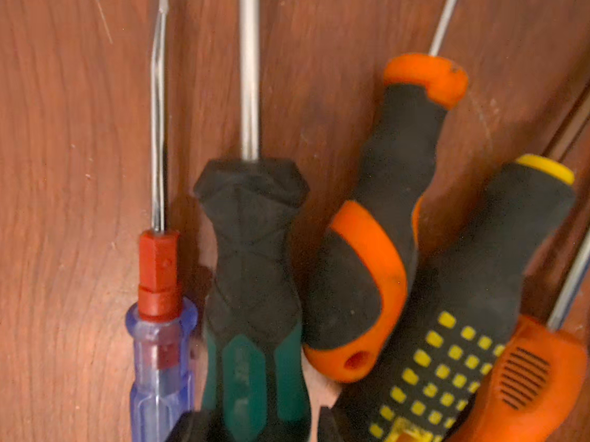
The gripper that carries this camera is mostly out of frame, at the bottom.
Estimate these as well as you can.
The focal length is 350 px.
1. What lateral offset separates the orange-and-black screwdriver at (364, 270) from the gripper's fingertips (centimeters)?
Right 2.3 cm.
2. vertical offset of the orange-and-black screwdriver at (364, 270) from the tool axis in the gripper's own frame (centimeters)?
Up 4.0 cm.
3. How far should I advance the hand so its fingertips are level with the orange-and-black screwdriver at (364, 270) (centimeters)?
~1.3 cm.
